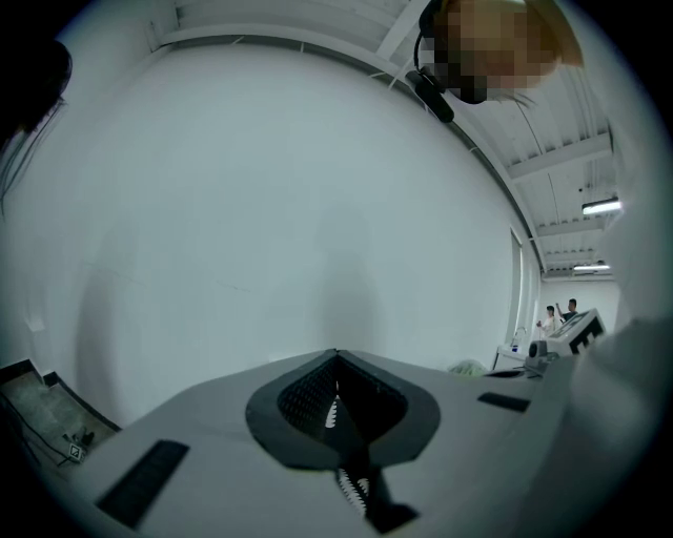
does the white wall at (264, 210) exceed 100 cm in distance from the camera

No.

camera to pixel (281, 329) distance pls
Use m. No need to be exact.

About 0.50 m.

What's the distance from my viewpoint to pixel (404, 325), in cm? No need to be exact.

About 66 cm.

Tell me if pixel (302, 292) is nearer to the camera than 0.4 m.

No.

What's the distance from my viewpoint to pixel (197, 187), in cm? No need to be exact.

About 42 cm.

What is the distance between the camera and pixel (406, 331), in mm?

About 665 mm.

